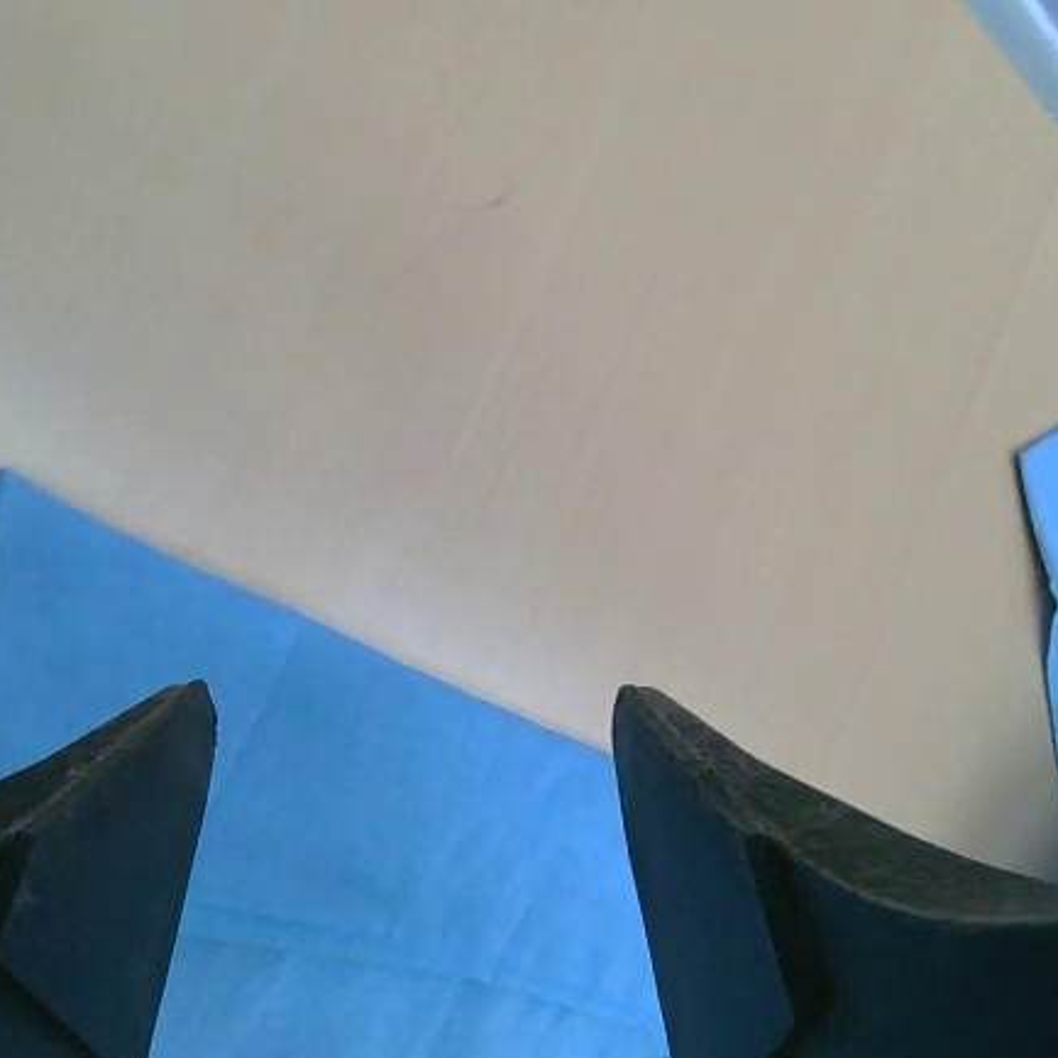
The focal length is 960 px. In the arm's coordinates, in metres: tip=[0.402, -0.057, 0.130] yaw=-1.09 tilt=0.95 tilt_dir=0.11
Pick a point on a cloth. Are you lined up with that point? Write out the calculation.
Cloth: pixel (411, 988)
Spot straight below the gripper: (233, 654)
Offset right in the picture ≈ 0.052 m
Offset up in the picture ≈ -0.100 m
Picture right, in the arm's axes = (cos(yaw), sin(yaw)) = (cos(-1.09), sin(-1.09)) = (0.462, -0.887)
Picture up, in the arm's axes = (-sin(yaw), cos(yaw)) = (0.887, 0.462)
Move = offset right × picture right + offset up × picture up = 0.052 × (0.462, -0.887) + (-0.100) × (0.887, 0.462) = (-0.065, -0.092) m
Target = tip + move = (0.402, -0.057) + (-0.065, -0.092) = (0.337, -0.149) m
Length of the move = √((-0.065)² + (-0.092)²) = 0.113 m
Lined up (within 0.02 m)? 0.113 ≥ 0.02, so no
